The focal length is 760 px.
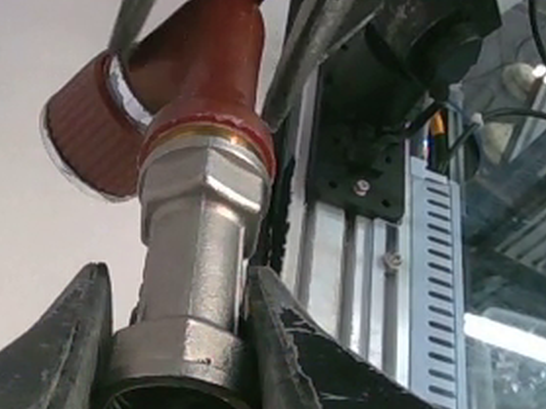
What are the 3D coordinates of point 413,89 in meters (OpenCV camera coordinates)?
(0.094, -0.079, 0.530)

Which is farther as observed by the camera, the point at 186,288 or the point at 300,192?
the point at 300,192

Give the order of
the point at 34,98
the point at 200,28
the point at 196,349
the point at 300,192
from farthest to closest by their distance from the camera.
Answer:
1. the point at 300,192
2. the point at 34,98
3. the point at 200,28
4. the point at 196,349

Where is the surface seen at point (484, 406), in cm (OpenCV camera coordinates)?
(12.8, 12.3, 48.4)

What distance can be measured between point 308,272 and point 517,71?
33.5 cm

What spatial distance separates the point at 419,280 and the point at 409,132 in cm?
11.9

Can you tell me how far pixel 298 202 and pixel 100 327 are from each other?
0.40 metres

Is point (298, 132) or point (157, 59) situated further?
point (298, 132)

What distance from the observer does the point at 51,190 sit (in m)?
0.45

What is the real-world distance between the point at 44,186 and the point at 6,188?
0.02 m

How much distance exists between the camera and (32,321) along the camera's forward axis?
0.40m

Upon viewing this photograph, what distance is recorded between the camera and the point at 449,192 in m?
0.58

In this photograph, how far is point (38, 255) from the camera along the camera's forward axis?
1.381ft

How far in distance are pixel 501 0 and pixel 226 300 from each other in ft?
1.31

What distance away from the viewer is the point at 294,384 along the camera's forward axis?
0.09m

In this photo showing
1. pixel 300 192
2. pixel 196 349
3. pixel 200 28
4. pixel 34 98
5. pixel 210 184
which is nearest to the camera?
pixel 196 349

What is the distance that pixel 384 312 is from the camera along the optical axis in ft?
1.64

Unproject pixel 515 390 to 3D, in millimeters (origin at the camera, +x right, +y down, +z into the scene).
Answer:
(152, 117, 500)

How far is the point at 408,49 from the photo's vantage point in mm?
482

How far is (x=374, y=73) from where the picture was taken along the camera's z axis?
0.53 meters

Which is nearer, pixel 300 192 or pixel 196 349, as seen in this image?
pixel 196 349

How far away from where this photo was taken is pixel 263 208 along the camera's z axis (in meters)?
0.14

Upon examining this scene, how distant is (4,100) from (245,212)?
0.38 metres
